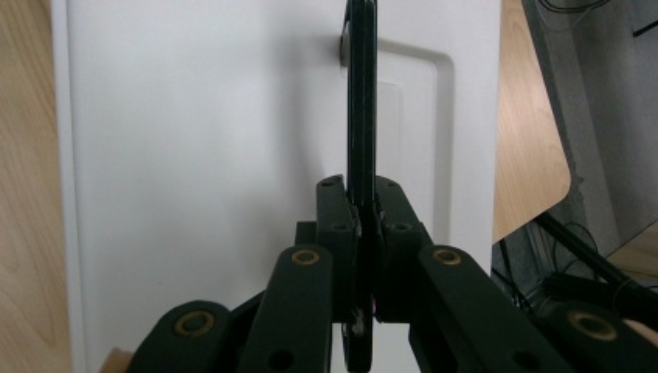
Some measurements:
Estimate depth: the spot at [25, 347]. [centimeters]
19.7cm
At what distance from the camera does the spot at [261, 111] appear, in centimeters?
17.6cm
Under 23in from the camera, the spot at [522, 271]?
No
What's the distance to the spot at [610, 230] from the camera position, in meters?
1.408m
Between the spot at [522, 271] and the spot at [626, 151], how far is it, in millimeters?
783mm
